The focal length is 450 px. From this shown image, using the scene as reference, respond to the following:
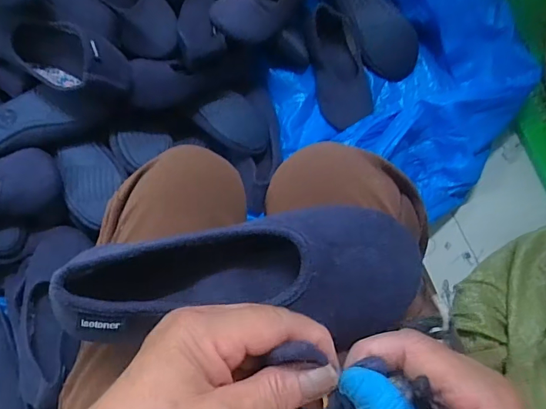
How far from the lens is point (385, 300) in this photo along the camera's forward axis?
307 millimetres

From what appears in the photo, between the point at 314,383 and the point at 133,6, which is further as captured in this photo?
the point at 133,6

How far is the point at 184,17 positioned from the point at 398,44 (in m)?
0.413

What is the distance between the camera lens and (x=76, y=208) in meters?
0.692

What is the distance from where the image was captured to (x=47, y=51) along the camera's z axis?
67.1 cm

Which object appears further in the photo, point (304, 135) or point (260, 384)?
point (304, 135)

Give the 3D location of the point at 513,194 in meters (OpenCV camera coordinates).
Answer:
(0.452, -0.019, 0.858)

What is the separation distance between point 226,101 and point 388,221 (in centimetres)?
55.1

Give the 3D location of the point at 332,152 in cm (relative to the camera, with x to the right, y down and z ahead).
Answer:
(5.0, -4.4, 37.4)

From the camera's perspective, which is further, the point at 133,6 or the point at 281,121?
the point at 281,121

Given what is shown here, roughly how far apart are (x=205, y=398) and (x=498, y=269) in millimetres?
771

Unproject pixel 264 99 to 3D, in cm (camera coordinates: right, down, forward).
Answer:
(-1.7, -19.4, 82.4)

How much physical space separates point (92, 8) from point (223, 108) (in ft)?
0.859

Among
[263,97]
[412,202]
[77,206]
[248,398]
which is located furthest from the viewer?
[263,97]

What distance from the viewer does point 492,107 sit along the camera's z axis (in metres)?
0.780

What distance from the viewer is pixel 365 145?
31.24 inches

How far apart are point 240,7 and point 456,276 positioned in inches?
23.86

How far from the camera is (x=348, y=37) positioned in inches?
33.91

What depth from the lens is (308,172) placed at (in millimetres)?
384

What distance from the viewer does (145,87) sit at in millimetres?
709

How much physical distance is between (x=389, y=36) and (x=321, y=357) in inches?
31.03

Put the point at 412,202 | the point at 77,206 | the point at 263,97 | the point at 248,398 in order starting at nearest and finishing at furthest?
the point at 248,398 < the point at 412,202 < the point at 77,206 < the point at 263,97

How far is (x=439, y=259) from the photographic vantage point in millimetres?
840
